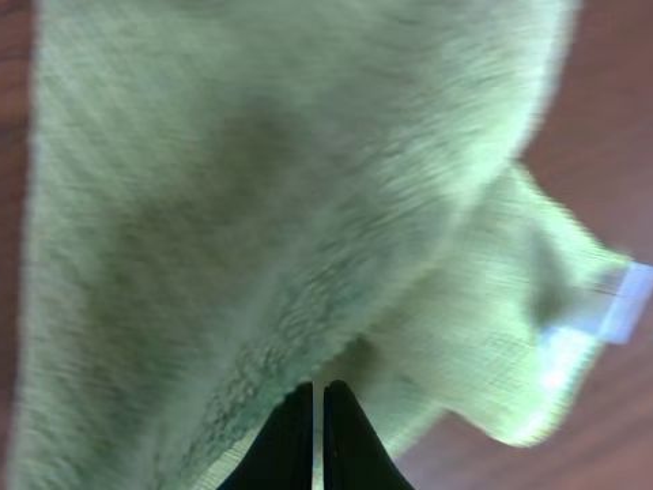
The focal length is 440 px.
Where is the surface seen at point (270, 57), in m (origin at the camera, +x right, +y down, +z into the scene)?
(-0.017, -0.055, 0.129)

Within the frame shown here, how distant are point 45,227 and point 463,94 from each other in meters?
0.124

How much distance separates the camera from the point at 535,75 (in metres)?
0.139

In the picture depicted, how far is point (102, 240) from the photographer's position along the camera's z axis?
118mm

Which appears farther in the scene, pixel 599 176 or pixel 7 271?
pixel 599 176

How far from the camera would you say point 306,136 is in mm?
130

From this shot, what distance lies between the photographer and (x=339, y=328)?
12.2 cm

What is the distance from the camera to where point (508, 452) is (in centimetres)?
13.8

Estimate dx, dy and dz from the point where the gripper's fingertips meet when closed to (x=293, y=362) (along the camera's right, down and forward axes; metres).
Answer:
(-0.006, -0.002, 0.025)

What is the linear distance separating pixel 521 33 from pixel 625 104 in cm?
4.9

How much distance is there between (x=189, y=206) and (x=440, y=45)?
8.8 cm

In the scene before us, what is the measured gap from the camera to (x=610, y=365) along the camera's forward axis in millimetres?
145

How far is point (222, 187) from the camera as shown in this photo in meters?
0.127

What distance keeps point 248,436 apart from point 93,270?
0.200 feet

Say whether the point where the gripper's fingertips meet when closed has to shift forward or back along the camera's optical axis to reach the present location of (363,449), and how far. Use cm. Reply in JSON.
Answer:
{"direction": "back", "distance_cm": 3.1}

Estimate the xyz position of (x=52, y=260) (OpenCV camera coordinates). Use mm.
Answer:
(-74, 4, 116)

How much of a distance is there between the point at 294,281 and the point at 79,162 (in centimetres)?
6.7

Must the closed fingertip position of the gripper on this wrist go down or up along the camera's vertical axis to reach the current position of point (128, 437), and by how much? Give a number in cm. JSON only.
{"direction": "down", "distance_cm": 1.8}

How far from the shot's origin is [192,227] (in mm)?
124

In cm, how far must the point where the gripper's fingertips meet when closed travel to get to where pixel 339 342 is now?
2.9

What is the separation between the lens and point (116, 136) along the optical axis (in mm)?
120

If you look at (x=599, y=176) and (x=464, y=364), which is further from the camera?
(x=599, y=176)

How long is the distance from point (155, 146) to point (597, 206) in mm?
141

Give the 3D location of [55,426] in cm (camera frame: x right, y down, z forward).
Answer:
(-7.2, 4.8, 11.5)
